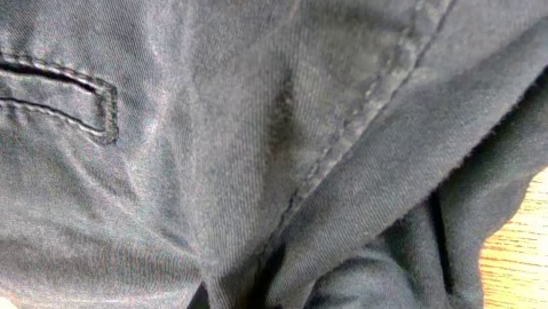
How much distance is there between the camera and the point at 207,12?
0.305 ft

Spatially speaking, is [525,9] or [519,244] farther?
[519,244]

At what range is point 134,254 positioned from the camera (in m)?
0.133

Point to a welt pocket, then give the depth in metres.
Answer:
(6,85), 0.117 metres

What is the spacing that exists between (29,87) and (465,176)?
0.445 ft

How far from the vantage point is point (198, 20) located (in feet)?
0.309

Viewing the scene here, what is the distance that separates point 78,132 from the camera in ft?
0.391

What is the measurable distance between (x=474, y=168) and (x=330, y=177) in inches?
1.51

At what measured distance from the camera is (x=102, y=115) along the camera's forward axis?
115mm

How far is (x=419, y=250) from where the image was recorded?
117 millimetres

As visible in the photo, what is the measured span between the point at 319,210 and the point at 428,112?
36 mm

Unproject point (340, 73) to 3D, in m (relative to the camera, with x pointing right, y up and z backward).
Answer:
(0.016, 0.020, -0.091)

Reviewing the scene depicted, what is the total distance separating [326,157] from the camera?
0.314 ft

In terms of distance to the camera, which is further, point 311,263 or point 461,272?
point 461,272

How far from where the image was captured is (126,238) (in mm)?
132

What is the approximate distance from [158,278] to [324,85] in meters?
0.091

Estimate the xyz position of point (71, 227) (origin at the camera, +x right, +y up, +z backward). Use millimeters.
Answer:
(-78, -28, -137)
